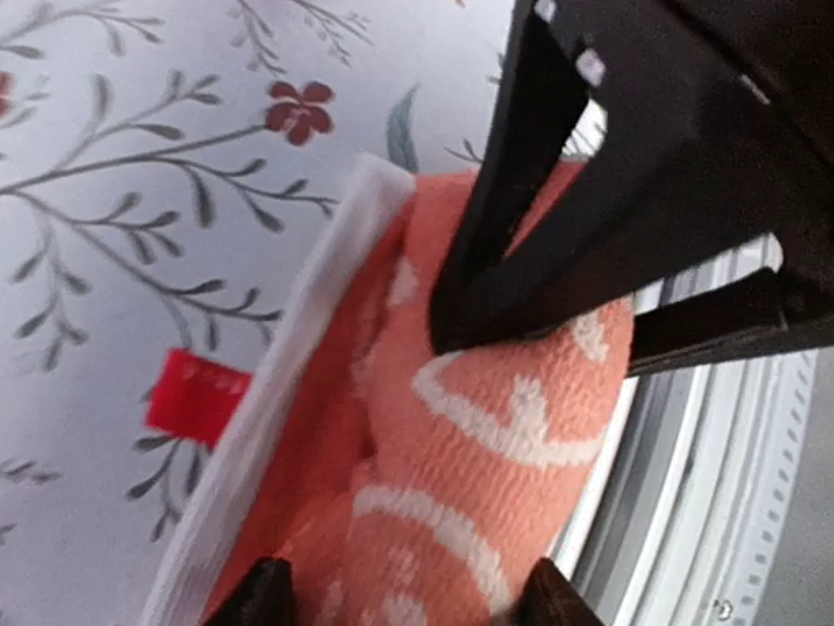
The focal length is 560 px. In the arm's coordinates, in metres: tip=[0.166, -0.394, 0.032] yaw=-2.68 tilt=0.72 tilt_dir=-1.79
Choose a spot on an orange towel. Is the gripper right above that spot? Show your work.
Orange towel: at (425, 479)
Spot straight below the gripper: (401, 582)
Error right in the image ≈ -0.004 m
Error up in the image ≈ 0.024 m
Image right, in the arm's axes = (cos(yaw), sin(yaw)) = (cos(-2.68), sin(-2.68)) = (-0.895, -0.445)
Image up, in the arm's axes = (-sin(yaw), cos(yaw)) = (0.445, -0.895)
Move = error right · image right + error up · image up = -0.004 · (-0.895, -0.445) + 0.024 · (0.445, -0.895) = (0.014, -0.020) m
New position = tip + move = (0.166, -0.394) + (0.014, -0.020) = (0.180, -0.414) m
Distance to move = √(0.014² + (-0.020)²) = 0.024 m
Lined up (within 0.02 m)? 0.024 ≥ 0.02, so no
